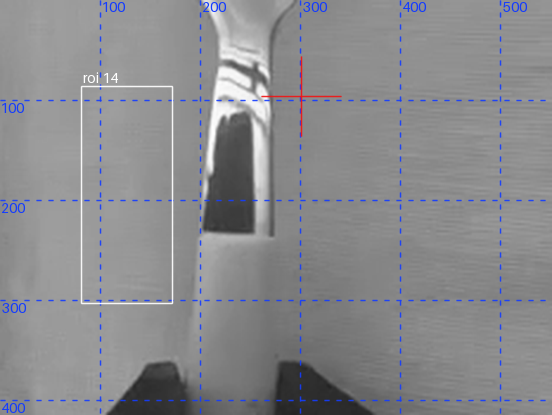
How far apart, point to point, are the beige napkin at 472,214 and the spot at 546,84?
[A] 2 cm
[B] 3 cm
[A] 2 cm
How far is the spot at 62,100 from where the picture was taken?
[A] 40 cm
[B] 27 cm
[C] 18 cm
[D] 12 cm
[D] 12 cm
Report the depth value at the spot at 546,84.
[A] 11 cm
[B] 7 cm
[A] 11 cm
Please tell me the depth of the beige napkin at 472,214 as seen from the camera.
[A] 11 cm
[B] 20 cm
[A] 11 cm
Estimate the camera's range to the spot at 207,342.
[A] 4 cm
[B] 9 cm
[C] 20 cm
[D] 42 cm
[B] 9 cm
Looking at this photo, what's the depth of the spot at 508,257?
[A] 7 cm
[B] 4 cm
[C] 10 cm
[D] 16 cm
[C] 10 cm
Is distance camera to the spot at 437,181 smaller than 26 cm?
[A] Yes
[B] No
[A] Yes
